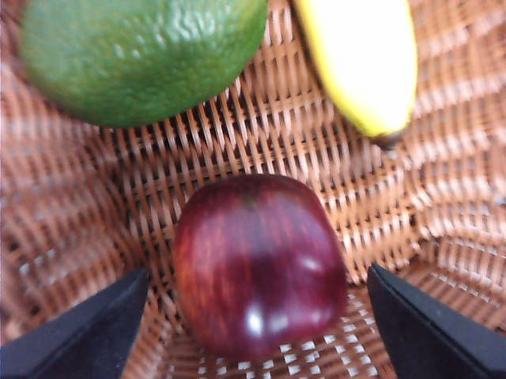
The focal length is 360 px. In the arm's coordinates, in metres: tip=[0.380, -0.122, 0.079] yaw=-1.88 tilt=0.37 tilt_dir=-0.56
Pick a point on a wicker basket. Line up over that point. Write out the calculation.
Wicker basket: pixel (394, 190)
Where the gripper would land: (261, 276)
Offset right in the picture ≈ 0.069 m
Offset up in the picture ≈ 0.028 m
Picture right, in the arm's axes = (cos(yaw), sin(yaw)) = (cos(-1.88), sin(-1.88)) = (-0.304, -0.953)
Picture up, in the arm's axes = (-sin(yaw), cos(yaw)) = (0.953, -0.304)
Move = offset right × picture right + offset up × picture up = 0.069 × (-0.304, -0.953) + 0.028 × (0.953, -0.304) = (0.006, -0.074) m
Target = tip + move = (0.380, -0.122) + (0.006, -0.074) = (0.386, -0.196) m
Distance to move = √(0.006² + (-0.074)²) = 0.074 m
Lined up before the move (within 0.02 m)? 0.074 ≥ 0.02, so no
